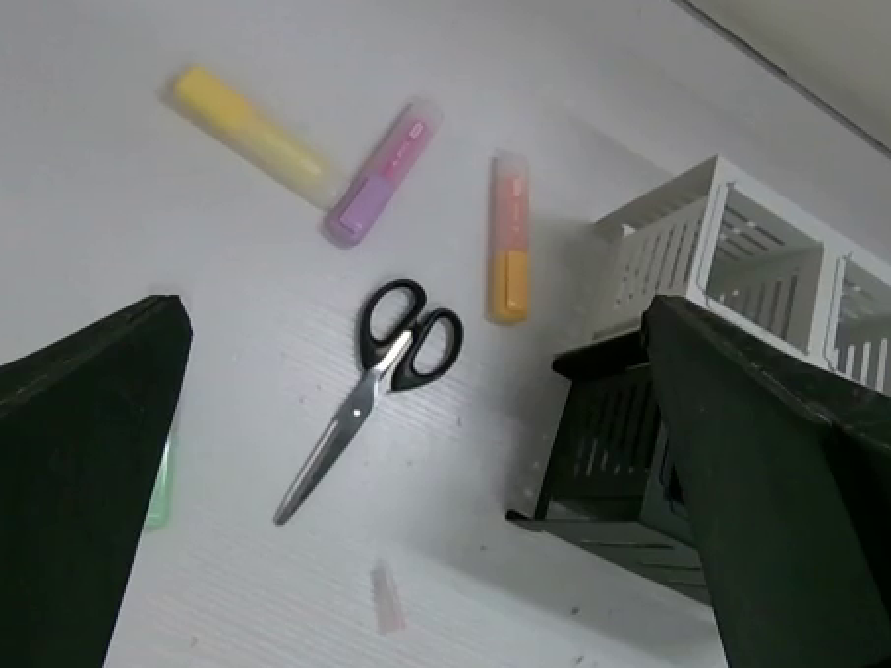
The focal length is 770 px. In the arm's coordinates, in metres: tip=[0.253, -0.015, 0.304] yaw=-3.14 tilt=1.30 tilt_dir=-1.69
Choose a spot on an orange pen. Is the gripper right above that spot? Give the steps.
Orange pen: at (508, 266)
Going straight down, the gripper lands at: (209, 455)
Gap right in the picture ≈ 0.171 m
Gap up in the picture ≈ 0.122 m
Picture right, in the arm's axes = (cos(yaw), sin(yaw)) = (cos(-3.14), sin(-3.14)) = (-1.000, -0.002)
Picture up, in the arm's axes = (-sin(yaw), cos(yaw)) = (0.002, -1.000)
Move = gap right × picture right + gap up × picture up = 0.171 × (-1.000, -0.002) + 0.122 × (0.002, -1.000) = (-0.171, -0.122) m
New position = tip + move = (0.253, -0.015) + (-0.171, -0.122) = (0.082, -0.137) m
Length of the move = √((-0.171)² + (-0.122)²) = 0.210 m
Lined up (within 0.02 m)? 0.210 ≥ 0.02, so no
